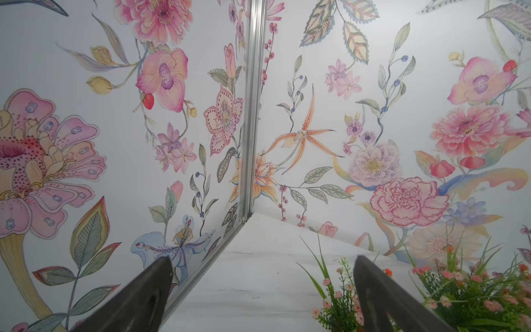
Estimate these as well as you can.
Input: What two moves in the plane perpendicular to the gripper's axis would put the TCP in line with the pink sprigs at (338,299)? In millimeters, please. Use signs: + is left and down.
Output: -103, 182
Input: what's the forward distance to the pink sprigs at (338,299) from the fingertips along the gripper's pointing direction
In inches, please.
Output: 3.3
